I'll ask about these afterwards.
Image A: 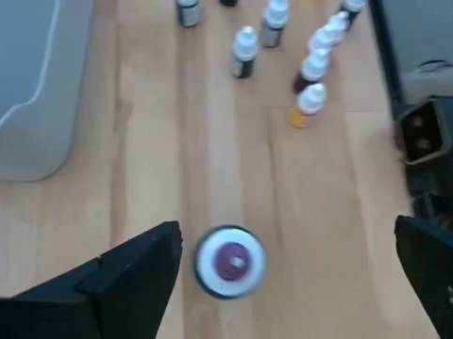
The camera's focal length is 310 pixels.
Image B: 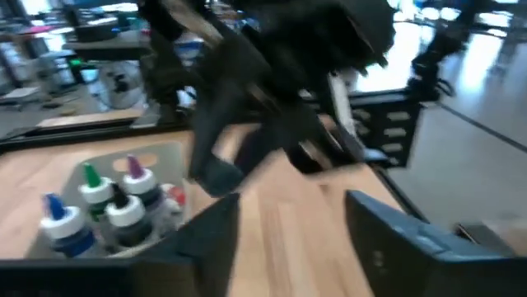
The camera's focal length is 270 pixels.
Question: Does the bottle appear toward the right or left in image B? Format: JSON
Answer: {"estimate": "left"}

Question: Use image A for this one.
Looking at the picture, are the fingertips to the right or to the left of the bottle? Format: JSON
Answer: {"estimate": "left"}

